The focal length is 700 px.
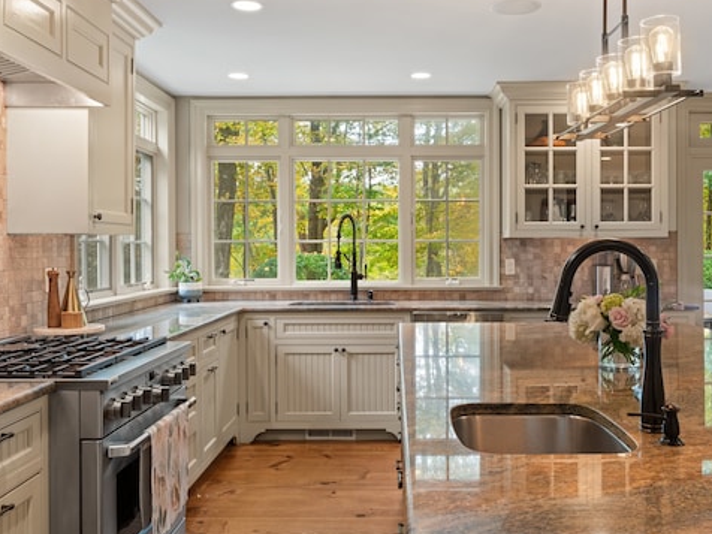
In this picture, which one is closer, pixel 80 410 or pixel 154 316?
pixel 80 410

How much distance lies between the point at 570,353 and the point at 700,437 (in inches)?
44.9

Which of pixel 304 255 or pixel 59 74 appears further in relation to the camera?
pixel 304 255

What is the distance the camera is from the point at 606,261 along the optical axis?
4874 mm

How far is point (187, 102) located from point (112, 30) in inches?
82.2

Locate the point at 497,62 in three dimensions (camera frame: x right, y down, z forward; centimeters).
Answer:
(86, -124, 415)

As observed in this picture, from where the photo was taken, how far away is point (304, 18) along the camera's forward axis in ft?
11.1

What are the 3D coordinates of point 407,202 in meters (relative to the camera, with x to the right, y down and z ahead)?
(0.39, -0.48, 5.17)

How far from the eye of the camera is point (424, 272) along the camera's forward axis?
522 cm

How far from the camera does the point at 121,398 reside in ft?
7.58

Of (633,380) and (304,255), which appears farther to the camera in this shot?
(304,255)

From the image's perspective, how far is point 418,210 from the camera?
521 centimetres

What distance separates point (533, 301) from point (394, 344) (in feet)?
3.75

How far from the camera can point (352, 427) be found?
4.63 meters

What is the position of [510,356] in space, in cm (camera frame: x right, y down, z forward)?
(53, 31, 235)

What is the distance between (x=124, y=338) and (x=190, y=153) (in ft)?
8.23

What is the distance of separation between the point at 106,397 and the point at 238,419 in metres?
2.49

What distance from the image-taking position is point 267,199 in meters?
5.27

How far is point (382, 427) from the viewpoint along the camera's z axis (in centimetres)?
461

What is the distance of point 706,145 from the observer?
16.3ft

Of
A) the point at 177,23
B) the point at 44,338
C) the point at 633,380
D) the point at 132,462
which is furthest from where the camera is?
the point at 177,23

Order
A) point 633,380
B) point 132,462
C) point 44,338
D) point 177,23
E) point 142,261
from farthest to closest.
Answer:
point 142,261
point 177,23
point 44,338
point 132,462
point 633,380

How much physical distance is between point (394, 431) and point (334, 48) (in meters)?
2.44
